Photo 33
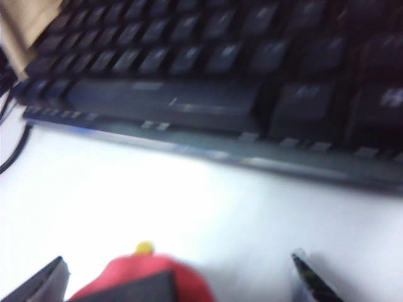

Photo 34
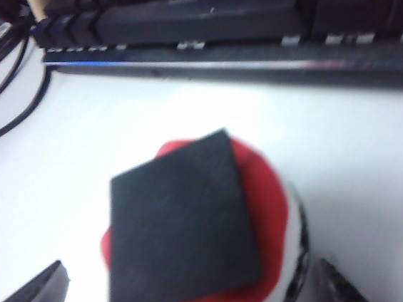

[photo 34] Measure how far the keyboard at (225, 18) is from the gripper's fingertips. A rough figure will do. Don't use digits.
ninety-one millimetres

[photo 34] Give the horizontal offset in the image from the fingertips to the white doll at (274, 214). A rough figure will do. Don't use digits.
twenty-one millimetres right

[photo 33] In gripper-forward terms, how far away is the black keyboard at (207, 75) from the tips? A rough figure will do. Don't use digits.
fifty-three millimetres

